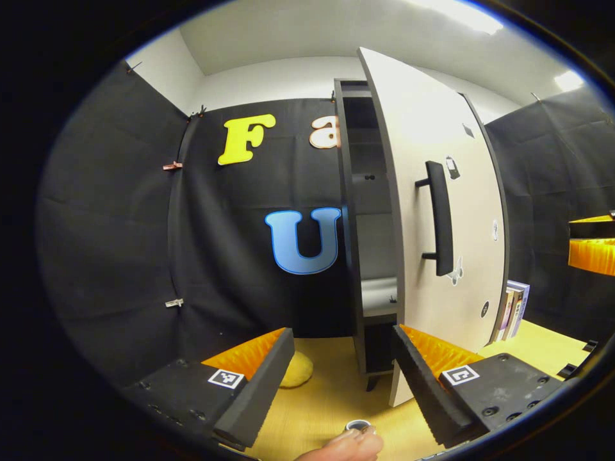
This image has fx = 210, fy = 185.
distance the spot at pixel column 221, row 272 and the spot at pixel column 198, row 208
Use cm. 35.4cm
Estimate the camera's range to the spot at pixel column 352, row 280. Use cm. 39.2cm
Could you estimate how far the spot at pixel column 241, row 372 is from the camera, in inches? 3.1in
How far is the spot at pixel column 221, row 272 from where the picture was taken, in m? 0.877m
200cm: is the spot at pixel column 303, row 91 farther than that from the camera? No
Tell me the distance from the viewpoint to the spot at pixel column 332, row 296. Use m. 0.844m
